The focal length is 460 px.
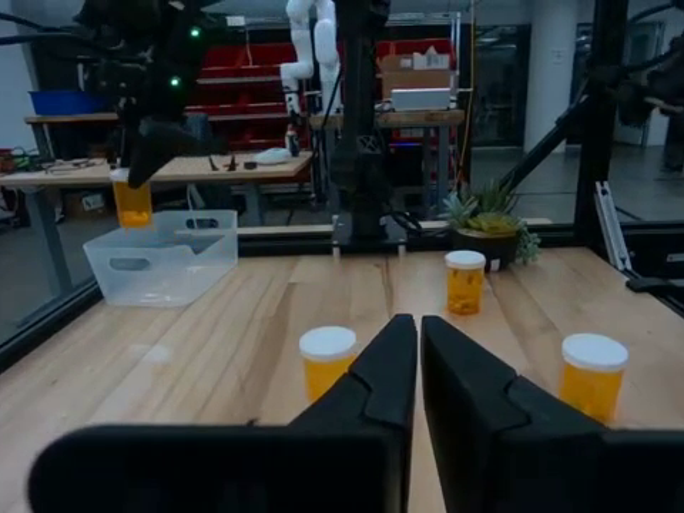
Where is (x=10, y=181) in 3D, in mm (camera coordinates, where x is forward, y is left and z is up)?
(2173, 1465, 332)

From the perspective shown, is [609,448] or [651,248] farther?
[651,248]

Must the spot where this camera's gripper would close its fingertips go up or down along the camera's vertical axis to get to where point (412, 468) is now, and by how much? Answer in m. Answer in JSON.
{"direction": "down", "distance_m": 0.130}

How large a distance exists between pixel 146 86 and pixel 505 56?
461.2 centimetres

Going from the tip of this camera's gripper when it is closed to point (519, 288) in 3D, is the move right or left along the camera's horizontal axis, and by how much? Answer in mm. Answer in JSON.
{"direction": "right", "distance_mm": 215}

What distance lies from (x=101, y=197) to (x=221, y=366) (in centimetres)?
378.9

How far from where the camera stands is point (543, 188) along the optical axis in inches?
133.25

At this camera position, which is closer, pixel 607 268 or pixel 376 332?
pixel 376 332

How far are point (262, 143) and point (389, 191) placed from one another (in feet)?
9.852

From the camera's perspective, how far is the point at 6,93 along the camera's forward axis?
12.544ft

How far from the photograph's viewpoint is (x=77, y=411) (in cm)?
41.5

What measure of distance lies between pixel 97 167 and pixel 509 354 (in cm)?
243.4

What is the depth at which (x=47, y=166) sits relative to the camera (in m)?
2.500

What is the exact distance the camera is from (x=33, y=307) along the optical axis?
2.531 metres

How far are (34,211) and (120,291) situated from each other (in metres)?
2.052

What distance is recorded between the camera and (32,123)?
11.357ft

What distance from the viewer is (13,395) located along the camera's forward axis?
447 mm

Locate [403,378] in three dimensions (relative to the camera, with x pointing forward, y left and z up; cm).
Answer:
(7.3, -1.0, -1.9)

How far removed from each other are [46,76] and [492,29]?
3898 millimetres

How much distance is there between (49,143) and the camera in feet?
11.628

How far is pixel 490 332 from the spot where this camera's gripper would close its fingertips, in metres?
0.412

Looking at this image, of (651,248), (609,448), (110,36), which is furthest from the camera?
(651,248)

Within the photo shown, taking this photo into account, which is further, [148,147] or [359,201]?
[359,201]

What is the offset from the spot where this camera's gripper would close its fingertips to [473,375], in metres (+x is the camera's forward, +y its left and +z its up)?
(-0.036, -0.001, 0.001)

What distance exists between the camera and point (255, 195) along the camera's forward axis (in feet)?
7.438

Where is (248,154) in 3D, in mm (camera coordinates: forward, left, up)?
(2381, 464, 514)

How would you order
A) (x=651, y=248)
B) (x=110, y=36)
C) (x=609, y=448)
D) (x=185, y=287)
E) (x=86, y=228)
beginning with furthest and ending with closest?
(x=86, y=228) > (x=651, y=248) > (x=185, y=287) > (x=110, y=36) > (x=609, y=448)
